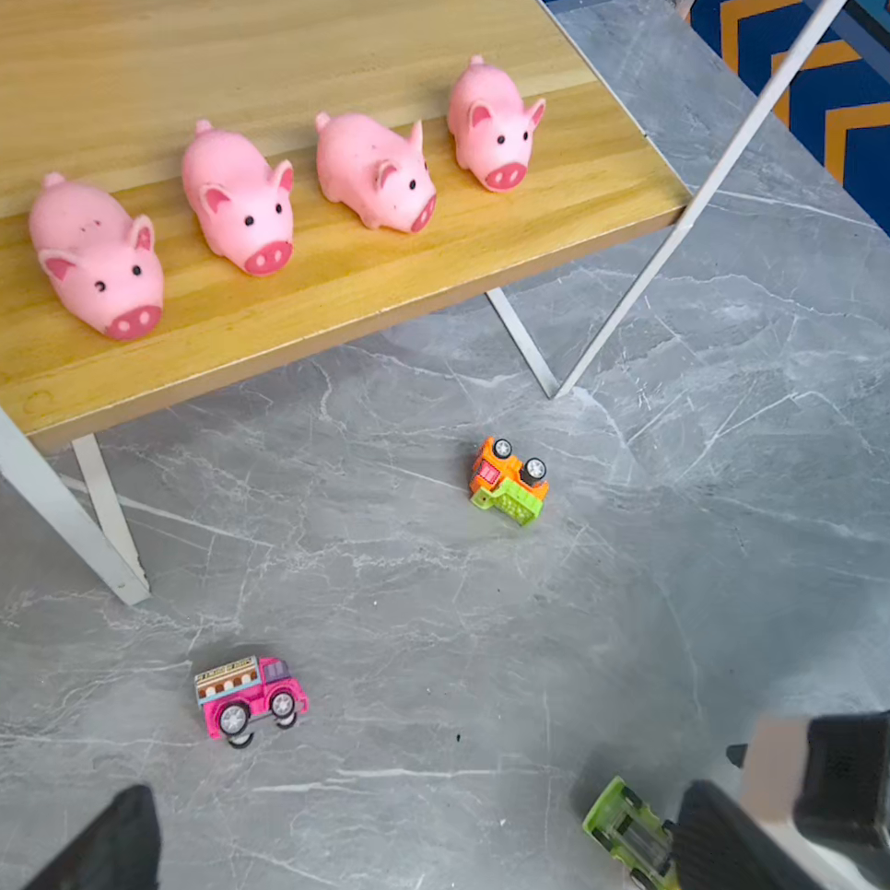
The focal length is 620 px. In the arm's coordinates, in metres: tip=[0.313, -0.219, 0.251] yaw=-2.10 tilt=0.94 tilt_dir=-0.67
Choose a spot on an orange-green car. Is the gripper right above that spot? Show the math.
Orange-green car: pixel (509, 485)
Going straight down, the gripper lands at: (324, 807)
Error right in the image ≈ 0.096 m
Error up in the image ≈ 0.156 m
Image right, in the arm's axes = (cos(yaw), sin(yaw)) = (cos(-2.10), sin(-2.10)) = (-0.505, -0.863)
Image up, in the arm's axes = (-sin(yaw), cos(yaw)) = (0.863, -0.505)
Move = error right × image right + error up × image up = 0.096 × (-0.505, -0.863) + 0.156 × (0.863, -0.505) = (0.086, -0.162) m
Goal = tip + move = (0.313, -0.219) + (0.086, -0.162) = (0.399, -0.381) m
Length of the move = √(0.086² + (-0.162)²) = 0.183 m
Lined up (within 0.02 m)? 0.183 ≥ 0.02, so no
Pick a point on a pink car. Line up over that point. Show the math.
Pink car: pixel (245, 689)
Going straight down, the gripper lands at: (324, 807)
Error right in the image ≈ -0.042 m
Error up in the image ≈ 0.047 m
Image right, in the arm's axes = (cos(yaw), sin(yaw)) = (cos(-2.10), sin(-2.10)) = (-0.505, -0.863)
Image up, in the arm's axes = (-sin(yaw), cos(yaw)) = (0.863, -0.505)
Move = error right × image right + error up × image up = -0.042 × (-0.505, -0.863) + 0.047 × (0.863, -0.505) = (0.062, 0.013) m
Goal = tip + move = (0.313, -0.219) + (0.062, 0.013) = (0.375, -0.206) m
Length of the move = √(0.062² + 0.013²) = 0.063 m
Lined up before the move (within 0.02 m)? 0.063 ≥ 0.02, so no
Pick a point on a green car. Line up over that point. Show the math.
Green car: pixel (626, 827)
Going straight down, the gripper lands at: (324, 807)
Error right in the image ≈ 0.144 m
Error up in the image ≈ -0.009 m
Image right, in the arm's axes = (cos(yaw), sin(yaw)) = (cos(-2.10), sin(-2.10)) = (-0.505, -0.863)
Image up, in the arm's axes = (-sin(yaw), cos(yaw)) = (0.863, -0.505)
Move = error right × image right + error up × image up = 0.144 × (-0.505, -0.863) + (-0.009) × (0.863, -0.505) = (-0.080, -0.120) m
Goal = tip + move = (0.313, -0.219) + (-0.080, -0.120) = (0.233, -0.339) m
Length of the move = √((-0.080)² + (-0.120)²) = 0.144 m
Lined up before the move (within 0.02 m)? 0.144 ≥ 0.02, so no
